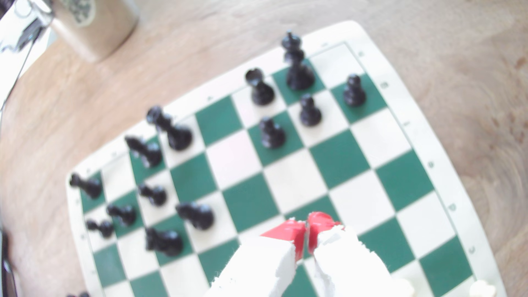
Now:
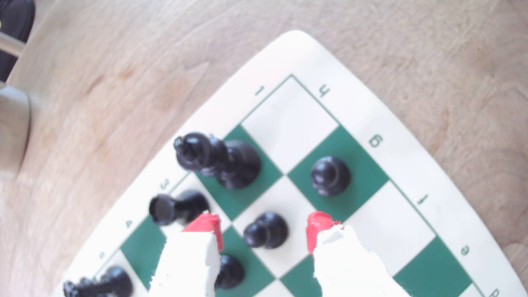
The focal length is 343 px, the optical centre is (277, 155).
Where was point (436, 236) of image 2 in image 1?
[412, 148]
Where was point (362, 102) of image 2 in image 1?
[381, 65]
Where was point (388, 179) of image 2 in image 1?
[387, 106]
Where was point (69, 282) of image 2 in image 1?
[155, 107]
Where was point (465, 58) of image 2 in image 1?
[449, 61]
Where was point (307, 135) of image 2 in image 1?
[345, 73]
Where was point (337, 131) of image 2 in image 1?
[363, 75]
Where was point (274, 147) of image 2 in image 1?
[325, 74]
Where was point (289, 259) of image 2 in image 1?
[316, 136]
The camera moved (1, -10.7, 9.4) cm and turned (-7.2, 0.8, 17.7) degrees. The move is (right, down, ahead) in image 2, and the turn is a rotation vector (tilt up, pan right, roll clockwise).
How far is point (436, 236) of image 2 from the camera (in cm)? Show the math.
Match in image 1: (412, 148)
Lens distortion: too large to triangulate
Depth ≈ 14.6 cm
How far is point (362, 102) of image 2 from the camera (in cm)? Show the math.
Match in image 1: (381, 65)
Lens distortion: too large to triangulate
Depth ≈ 16.6 cm
